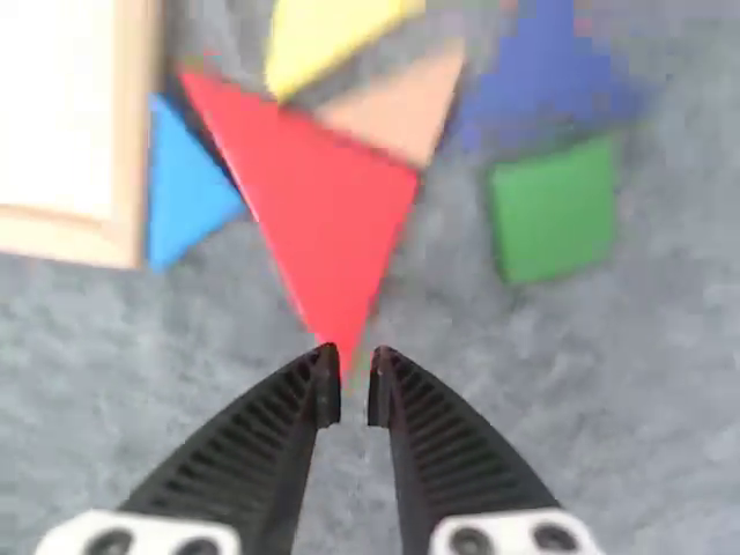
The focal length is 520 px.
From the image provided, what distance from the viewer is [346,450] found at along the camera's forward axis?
19.2cm

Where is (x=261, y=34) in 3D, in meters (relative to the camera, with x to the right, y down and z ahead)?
(-0.029, -0.067, 0.149)

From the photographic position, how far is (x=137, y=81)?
144 millimetres

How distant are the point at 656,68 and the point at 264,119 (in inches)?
4.94

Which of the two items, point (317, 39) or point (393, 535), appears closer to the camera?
point (317, 39)

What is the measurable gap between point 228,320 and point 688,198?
16.3 centimetres

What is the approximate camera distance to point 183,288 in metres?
0.169

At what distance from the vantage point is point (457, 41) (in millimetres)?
157

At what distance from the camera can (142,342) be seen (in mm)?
172

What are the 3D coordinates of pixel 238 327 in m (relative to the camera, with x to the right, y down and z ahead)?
(-0.042, 0.019, 0.175)

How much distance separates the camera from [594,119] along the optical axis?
17.0 centimetres

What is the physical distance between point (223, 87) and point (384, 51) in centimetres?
4.8

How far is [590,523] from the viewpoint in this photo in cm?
21.5

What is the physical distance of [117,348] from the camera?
0.558 ft

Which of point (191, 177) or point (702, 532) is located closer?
point (191, 177)

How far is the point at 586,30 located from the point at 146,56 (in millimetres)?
129

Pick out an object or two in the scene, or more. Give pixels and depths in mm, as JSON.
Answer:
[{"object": "red triangle", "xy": [318, 197], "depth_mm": 157}]
